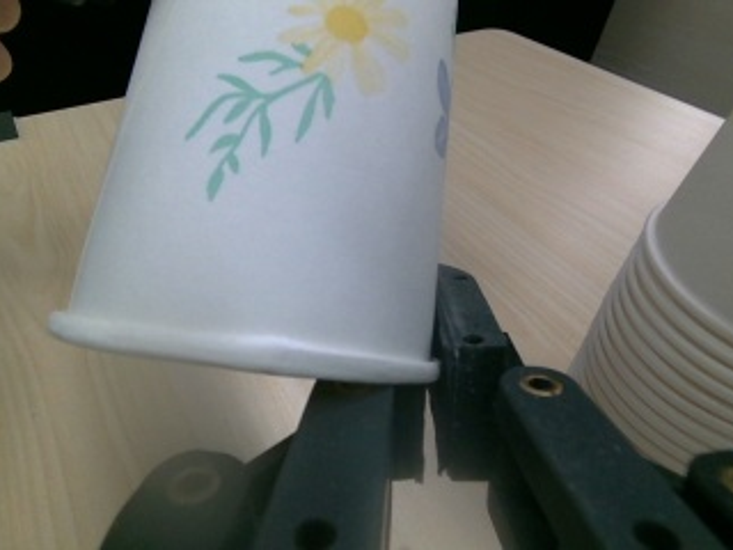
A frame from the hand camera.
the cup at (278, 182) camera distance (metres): 0.067
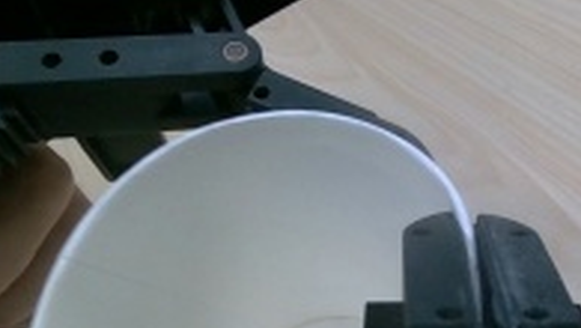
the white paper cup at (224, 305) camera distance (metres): 0.134
